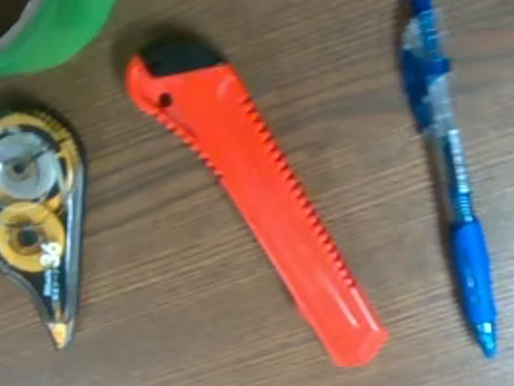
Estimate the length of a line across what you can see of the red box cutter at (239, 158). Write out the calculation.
Physical span ~ 14.4 cm
Opposite edges: (152, 44), (382, 343)
Span in the image = sqrt((382 - 152)**2 + (343 - 44)**2) = 377 px
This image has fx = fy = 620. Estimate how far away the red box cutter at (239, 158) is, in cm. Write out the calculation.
Depth = focal length * physical span / span in the image = 620 * 14.4 / 377 = 23.7 cm
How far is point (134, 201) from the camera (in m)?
0.25
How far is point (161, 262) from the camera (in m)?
0.25
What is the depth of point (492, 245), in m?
0.24
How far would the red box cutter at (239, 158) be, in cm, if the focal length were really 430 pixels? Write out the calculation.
Depth = focal length * physical span / span in the image = 430 * 14.4 / 377 = 16.4 cm
